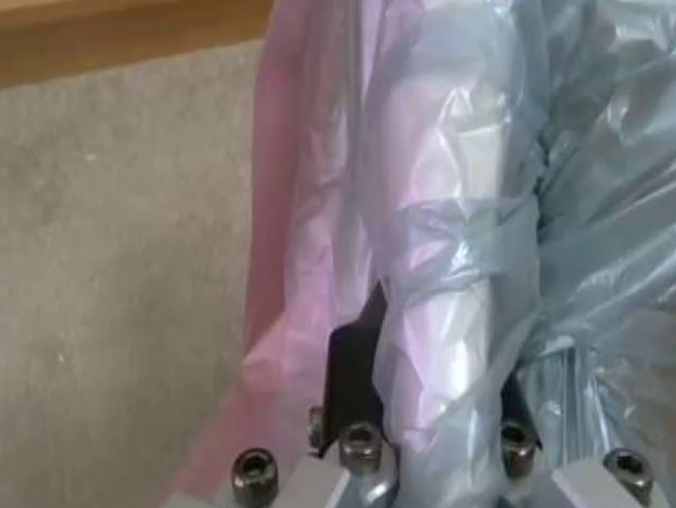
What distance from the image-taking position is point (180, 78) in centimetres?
43.9

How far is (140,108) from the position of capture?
16.83 inches

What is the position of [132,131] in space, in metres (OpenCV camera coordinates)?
(-0.160, -0.071, 0.421)

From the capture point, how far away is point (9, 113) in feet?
1.360

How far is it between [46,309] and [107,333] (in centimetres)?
4.4

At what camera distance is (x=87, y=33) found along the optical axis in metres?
0.402

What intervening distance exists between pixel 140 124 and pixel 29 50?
0.083 meters

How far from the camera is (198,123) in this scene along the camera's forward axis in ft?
1.407

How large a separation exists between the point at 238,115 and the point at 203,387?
0.551 ft

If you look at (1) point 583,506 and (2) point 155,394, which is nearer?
(1) point 583,506

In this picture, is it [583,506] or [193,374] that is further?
[193,374]

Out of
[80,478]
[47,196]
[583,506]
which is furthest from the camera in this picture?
[47,196]

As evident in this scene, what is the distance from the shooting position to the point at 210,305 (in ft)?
1.269

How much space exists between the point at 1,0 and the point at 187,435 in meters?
0.251

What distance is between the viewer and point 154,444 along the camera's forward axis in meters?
0.351

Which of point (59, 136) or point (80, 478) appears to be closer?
point (80, 478)

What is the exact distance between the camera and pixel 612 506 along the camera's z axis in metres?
0.076

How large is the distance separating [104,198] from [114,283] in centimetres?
5.2

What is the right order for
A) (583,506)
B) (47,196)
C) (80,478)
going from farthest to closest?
(47,196), (80,478), (583,506)

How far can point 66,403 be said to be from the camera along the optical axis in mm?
355

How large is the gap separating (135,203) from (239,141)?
0.286 feet

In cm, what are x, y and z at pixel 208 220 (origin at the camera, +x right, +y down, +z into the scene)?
(-9.8, -1.8, 40.6)

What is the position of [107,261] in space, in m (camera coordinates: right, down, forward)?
(-0.167, 0.005, 0.388)
